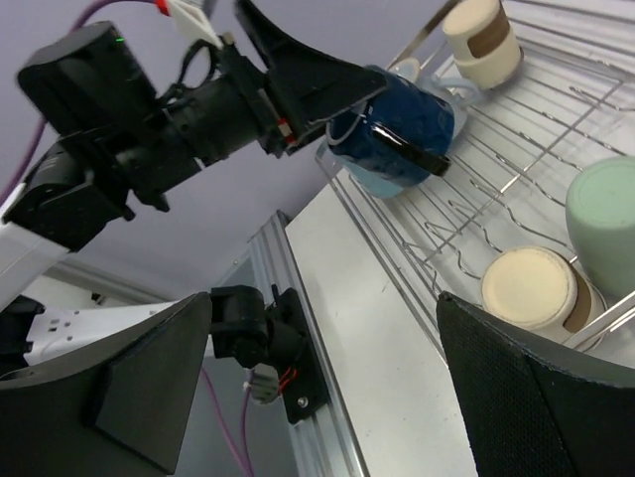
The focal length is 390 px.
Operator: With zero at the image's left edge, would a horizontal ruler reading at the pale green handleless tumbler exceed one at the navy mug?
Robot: yes
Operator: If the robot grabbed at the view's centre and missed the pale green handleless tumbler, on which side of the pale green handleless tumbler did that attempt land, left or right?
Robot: left
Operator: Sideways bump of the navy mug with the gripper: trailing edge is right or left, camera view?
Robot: left
